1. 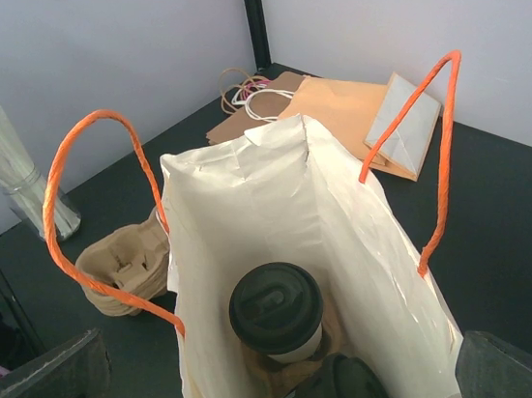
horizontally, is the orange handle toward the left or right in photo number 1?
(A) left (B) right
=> (B) right
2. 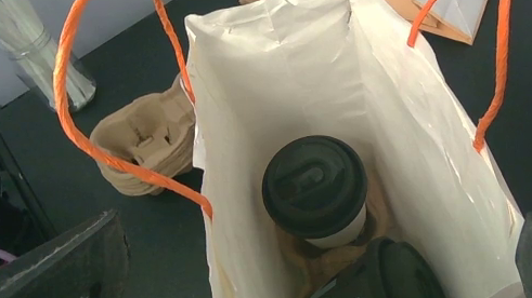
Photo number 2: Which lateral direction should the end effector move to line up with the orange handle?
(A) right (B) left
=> (A) right
